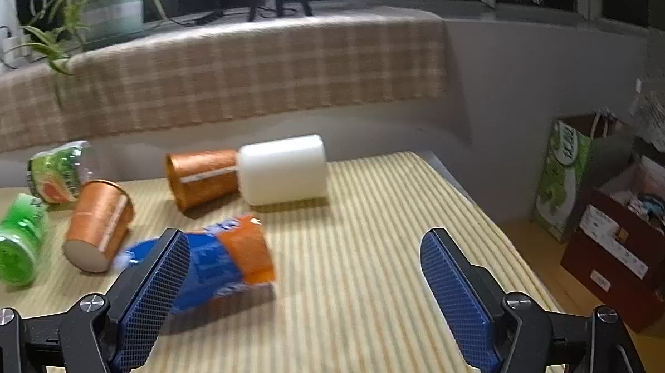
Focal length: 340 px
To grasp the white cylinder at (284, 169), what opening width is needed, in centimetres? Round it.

10 centimetres

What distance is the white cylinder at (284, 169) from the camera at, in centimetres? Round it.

37 centimetres

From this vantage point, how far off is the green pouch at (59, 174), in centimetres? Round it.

36 centimetres

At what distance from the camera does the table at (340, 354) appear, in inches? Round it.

8 inches

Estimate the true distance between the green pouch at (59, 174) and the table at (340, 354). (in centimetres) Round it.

39 centimetres

